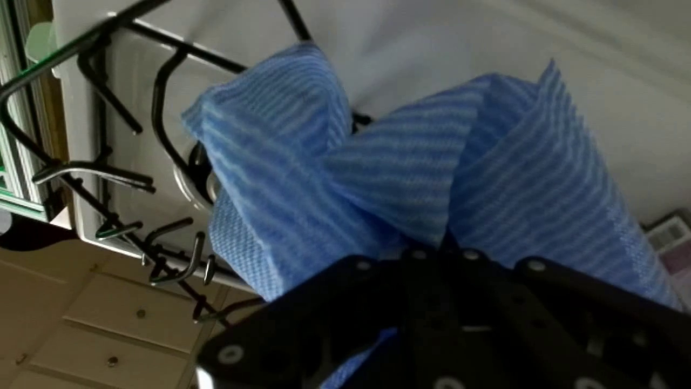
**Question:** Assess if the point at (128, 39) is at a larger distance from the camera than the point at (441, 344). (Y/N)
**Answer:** Y

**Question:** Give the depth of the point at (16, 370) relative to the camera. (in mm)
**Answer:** 1386 millimeters

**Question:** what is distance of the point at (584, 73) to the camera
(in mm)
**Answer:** 256 millimeters

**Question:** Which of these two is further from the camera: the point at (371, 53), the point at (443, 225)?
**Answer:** the point at (371, 53)

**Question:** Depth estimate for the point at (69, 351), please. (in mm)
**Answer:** 1487 millimeters

